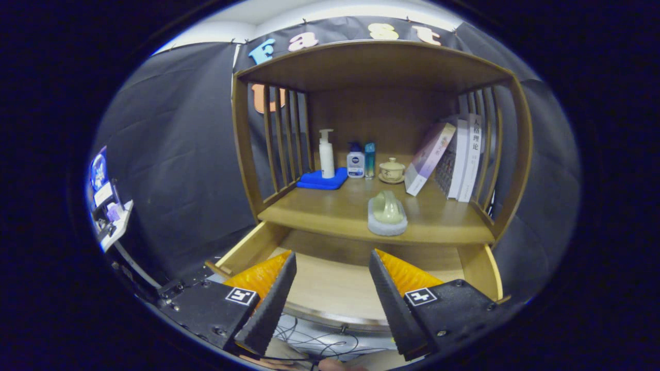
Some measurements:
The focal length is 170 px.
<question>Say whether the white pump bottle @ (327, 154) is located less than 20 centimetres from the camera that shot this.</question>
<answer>no</answer>
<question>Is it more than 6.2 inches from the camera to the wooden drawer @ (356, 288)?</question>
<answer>yes</answer>
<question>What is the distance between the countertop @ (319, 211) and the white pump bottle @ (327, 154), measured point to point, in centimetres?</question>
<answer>23.9 centimetres</answer>
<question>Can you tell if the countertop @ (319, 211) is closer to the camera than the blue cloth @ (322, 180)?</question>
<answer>yes</answer>
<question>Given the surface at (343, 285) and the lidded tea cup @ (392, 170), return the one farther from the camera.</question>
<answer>the lidded tea cup @ (392, 170)</answer>
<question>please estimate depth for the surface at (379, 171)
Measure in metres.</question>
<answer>0.562 metres</answer>
